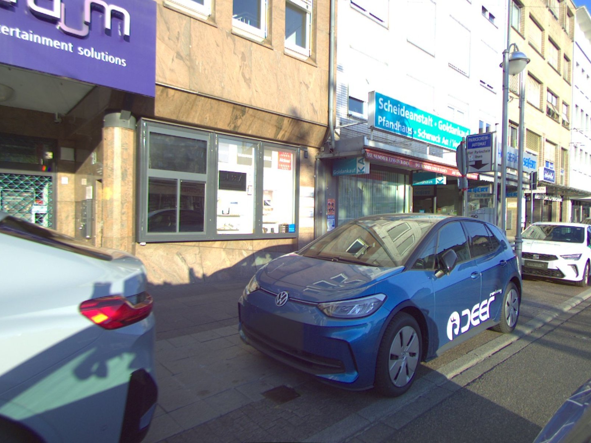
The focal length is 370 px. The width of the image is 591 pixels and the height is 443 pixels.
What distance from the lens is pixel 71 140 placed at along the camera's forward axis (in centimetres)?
914

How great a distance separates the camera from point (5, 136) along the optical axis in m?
8.34

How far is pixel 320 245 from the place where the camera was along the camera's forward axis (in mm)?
4321

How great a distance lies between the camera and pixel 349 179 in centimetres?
1088

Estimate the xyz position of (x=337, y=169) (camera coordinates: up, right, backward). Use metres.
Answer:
(1.33, 1.12, -9.77)

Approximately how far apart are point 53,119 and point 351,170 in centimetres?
751

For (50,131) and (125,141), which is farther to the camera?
(50,131)

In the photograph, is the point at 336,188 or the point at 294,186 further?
the point at 336,188

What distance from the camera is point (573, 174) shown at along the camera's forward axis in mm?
27532

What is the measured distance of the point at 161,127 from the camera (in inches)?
268

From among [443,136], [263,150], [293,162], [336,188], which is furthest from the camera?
[443,136]

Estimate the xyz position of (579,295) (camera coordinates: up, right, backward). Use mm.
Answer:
(-1414, 5648, -7493)

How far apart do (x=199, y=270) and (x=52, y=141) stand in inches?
203

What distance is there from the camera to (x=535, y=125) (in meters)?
21.3

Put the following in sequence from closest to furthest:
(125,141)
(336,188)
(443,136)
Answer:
(125,141)
(336,188)
(443,136)

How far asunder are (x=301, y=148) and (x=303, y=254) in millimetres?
5574

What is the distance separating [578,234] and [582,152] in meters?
25.2

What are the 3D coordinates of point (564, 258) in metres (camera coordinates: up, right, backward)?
(-0.81, 6.13, -8.58)

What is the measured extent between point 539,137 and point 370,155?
1898 cm

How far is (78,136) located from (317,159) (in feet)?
19.7

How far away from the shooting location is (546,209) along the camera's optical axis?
76.1 feet

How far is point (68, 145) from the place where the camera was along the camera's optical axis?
9.10 m

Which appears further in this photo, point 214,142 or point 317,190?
point 317,190
